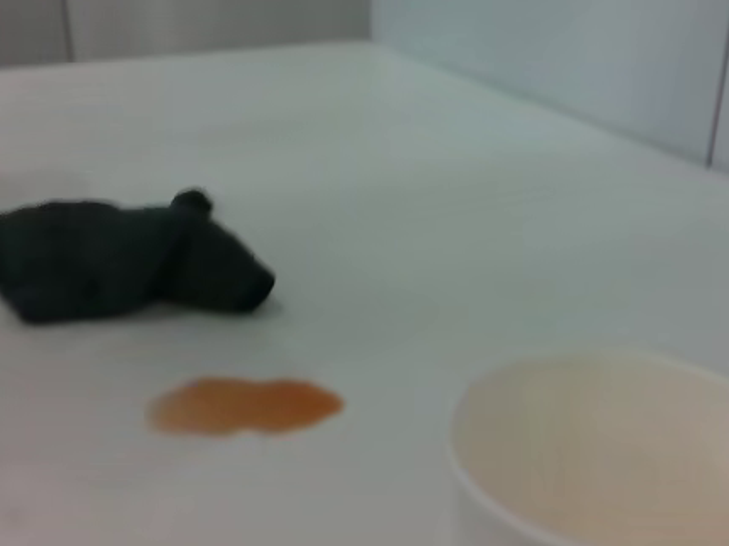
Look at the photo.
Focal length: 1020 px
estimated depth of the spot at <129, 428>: 34.2 centimeters
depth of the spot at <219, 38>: 136.7 centimeters
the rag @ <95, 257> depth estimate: 39.6 centimeters
